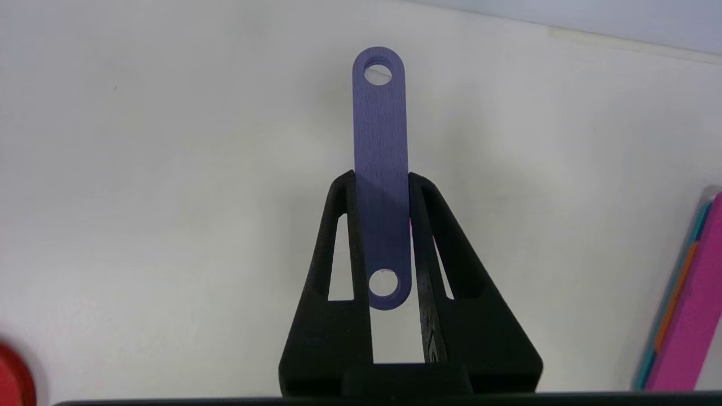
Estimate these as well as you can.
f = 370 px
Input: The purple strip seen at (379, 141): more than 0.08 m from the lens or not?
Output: yes
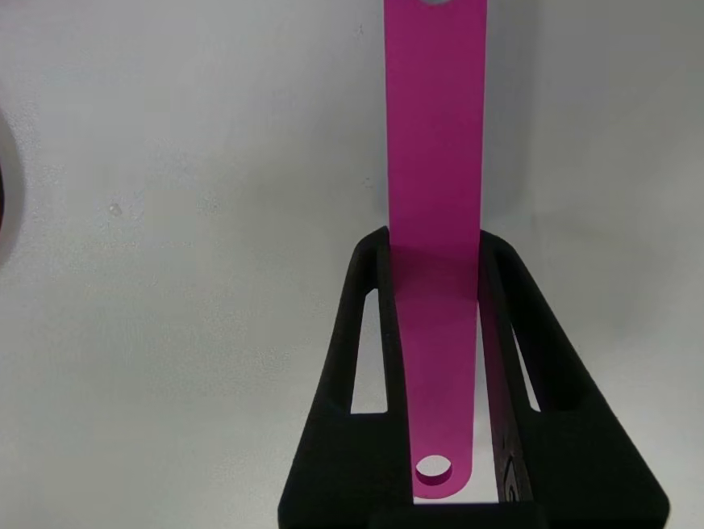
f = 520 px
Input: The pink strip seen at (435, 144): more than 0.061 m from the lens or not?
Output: yes
